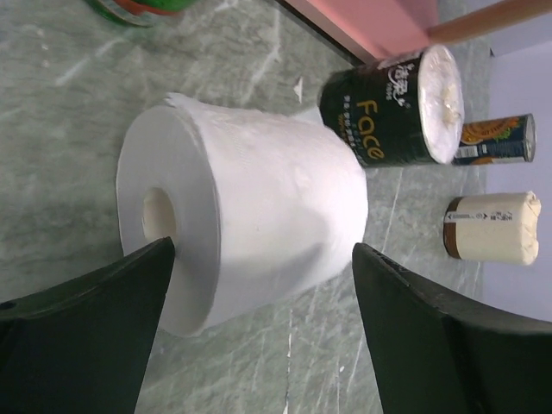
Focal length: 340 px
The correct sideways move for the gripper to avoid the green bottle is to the right.
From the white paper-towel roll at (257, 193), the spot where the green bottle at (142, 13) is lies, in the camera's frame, 0.065 m to the left, 0.100 m up and 0.047 m forward.
